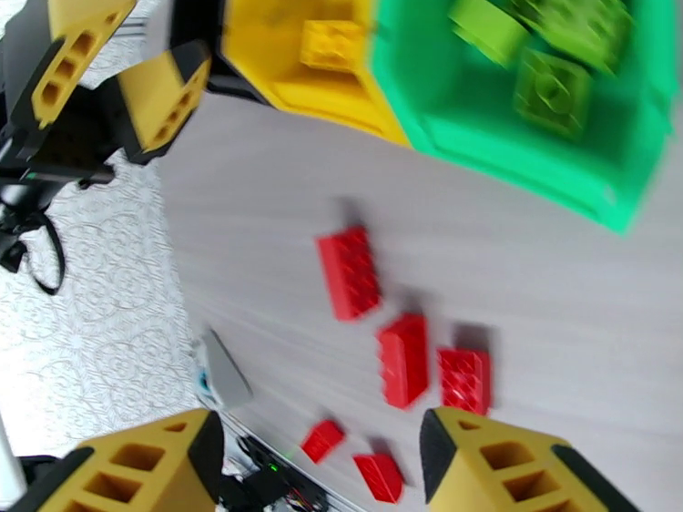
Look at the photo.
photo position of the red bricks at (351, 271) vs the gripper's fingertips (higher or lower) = higher
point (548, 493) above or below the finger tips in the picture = below
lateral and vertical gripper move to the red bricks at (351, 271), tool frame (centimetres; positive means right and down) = [1.5, 5.8]
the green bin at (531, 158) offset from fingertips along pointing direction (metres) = 0.083
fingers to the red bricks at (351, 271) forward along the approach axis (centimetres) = 17.0
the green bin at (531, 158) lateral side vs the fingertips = right
